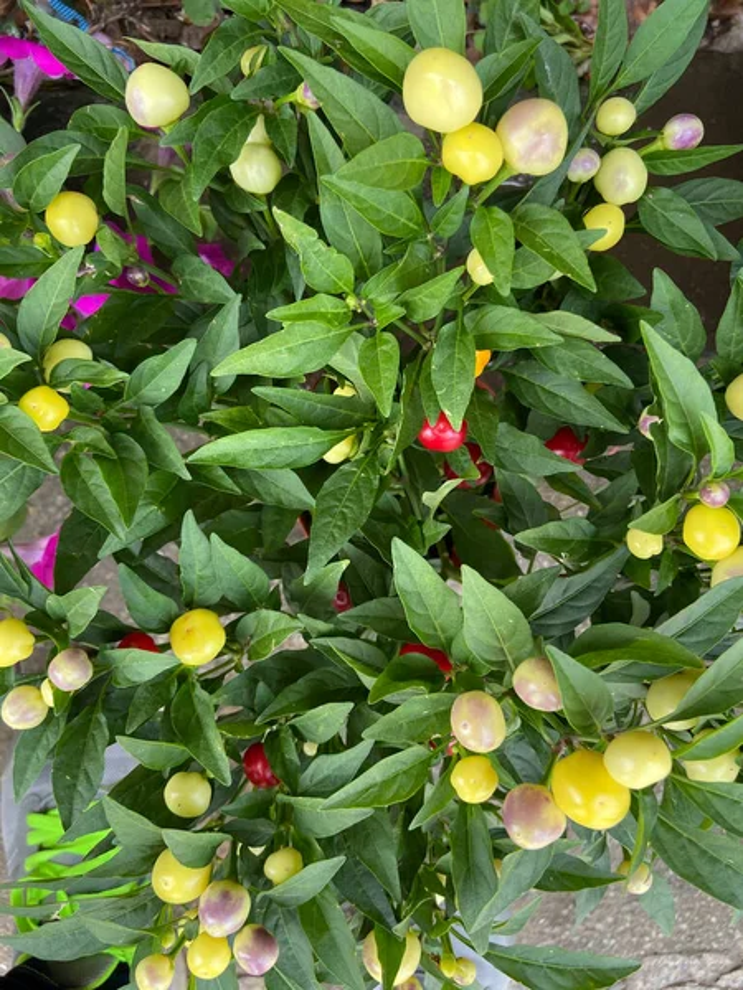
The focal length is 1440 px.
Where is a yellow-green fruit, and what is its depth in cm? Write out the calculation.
Pixel: (441, 89)
Edge pixels: (425, 50), (459, 129)
Size in the image = sqrt((459 - 425)^2 + (129 - 50)^2) = 86 px
Actual size ≈ 2.1 cm
Depth = focal length * actual size / size in the image = 1440 * 2.1 / 86 = 35.2 cm
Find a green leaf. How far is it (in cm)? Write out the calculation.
Pixel: (269, 447)
Edge pixels: (190, 456), (344, 439)
Size in the image = sqrt((344 - 190)^2 + (456 - 439)^2) = 155 px
Actual size ≈ 4.4 cm
Depth = focal length * actual size / size in the image = 1440 * 4.4 / 155 = 40.9 cm
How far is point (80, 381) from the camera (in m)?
0.408
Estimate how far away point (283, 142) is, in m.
0.427
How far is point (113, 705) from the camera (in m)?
0.440
